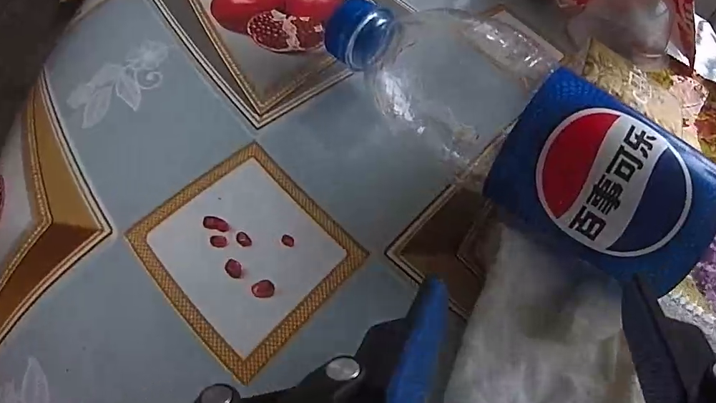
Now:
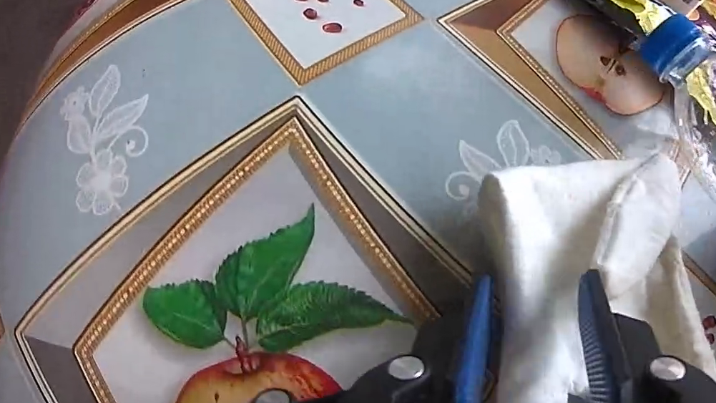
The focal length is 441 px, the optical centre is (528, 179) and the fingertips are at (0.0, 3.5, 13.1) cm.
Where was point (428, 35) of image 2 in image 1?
[378, 280]
